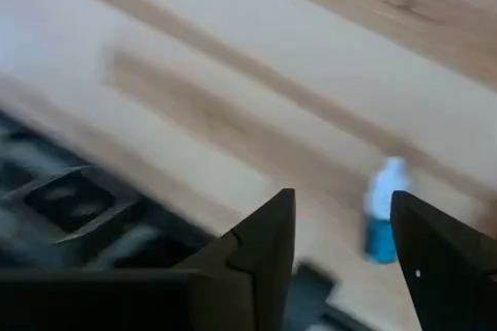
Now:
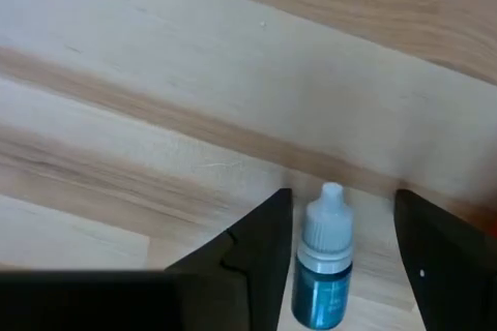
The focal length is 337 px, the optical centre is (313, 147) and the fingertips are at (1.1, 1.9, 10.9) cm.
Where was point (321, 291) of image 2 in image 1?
[385, 232]
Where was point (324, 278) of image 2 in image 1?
[385, 223]
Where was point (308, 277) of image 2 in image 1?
[373, 222]
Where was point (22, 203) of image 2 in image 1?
[209, 143]
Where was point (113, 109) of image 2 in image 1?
[279, 93]
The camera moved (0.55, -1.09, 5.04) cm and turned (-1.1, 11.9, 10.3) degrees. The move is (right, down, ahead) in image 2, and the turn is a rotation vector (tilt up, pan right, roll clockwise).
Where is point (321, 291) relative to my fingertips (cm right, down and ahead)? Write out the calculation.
In image 1: (385, 232)
Lens distortion: small
Without the rotation = (385, 232) rotated by (1.1, -11.9, -10.3) degrees = (327, 215)
Shift in y = 215 - 291 = -76 px
Pixels from centre = 215 - 147 = 68 px
Depth = (focal length · move down - pixels from centre · move ahead) / shift = (337 · (-1.09) - 68 · 5.04) / (-76) = (-367.33 - 342.72) / (-76) = -710.05 / (-76) = 9.3 cm
Right of the camera = (x - centre x) · depth / focal length = (321 - 313) · 9.3 / 337 = 0.2 cm
Down from the camera = (y - centre y) · depth / focal length = (291 - 147) · 9.3 / 337 = 4.0 cm
From the fingertips = (right, down, depth) - fingertips = (0.2, 4.0, 9.3) - (1.1, 1.9, 10.9) = (-0.9, 2.1, -1.6) cm
Is that point where the fingertips would close? maybe
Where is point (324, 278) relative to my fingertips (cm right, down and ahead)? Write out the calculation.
In image 1: (385, 223)
Lens distortion: small
Without the rotation = (385, 223) rotated by (1.1, -11.9, -10.3) degrees = (326, 207)
Shift in y = 207 - 278 = -71 px
Pixels from centre = 207 - 147 = 60 px
Depth = (focal length · move down - pixels from centre · move ahead) / shift = (337 · (-1.09) - 60 · 5.04) / (-71) = (-367.33 - 302.4) / (-71) = -669.73 / (-71) = 9.4 cm
Right of the camera = (x - centre x) · depth / focal length = (324 - 313) · 9.4 / 337 = 0.3 cm
Down from the camera = (y - centre y) · depth / focal length = (278 - 147) · 9.4 / 337 = 3.7 cm
From the fingertips = (right, down, depth) - fingertips = (0.3, 3.7, 9.4) - (1.1, 1.9, 10.9) = (-0.8, 1.8, -1.5) cm
Is that point where the fingertips would close? maybe
